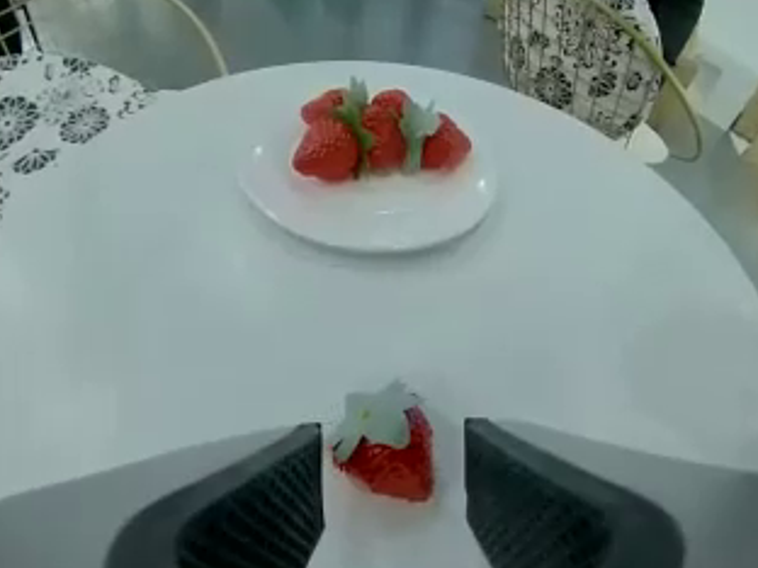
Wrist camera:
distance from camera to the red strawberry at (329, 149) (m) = 0.184
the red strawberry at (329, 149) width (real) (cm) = 3.2
